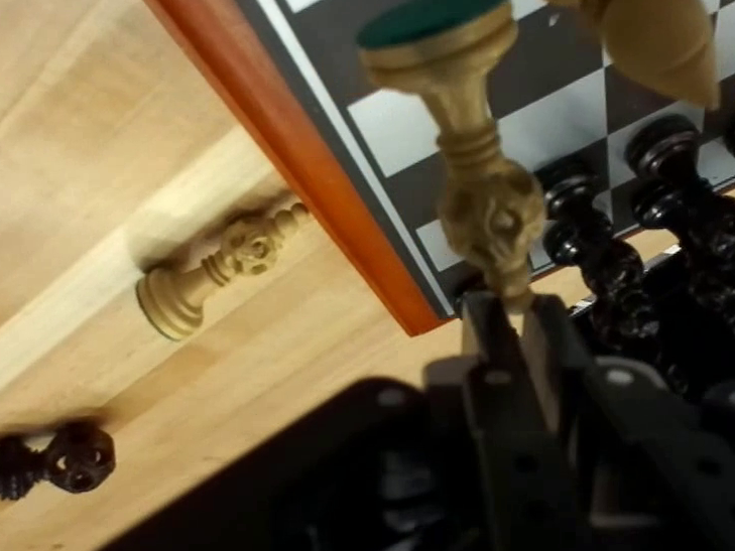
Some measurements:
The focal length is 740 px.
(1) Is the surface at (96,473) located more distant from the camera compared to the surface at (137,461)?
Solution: no
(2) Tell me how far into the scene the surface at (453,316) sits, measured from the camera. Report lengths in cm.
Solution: 35.8 cm
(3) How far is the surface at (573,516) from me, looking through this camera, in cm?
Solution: 8.6 cm
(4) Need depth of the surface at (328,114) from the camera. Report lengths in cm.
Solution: 21.6 cm
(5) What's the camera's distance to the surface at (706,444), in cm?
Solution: 10.0 cm
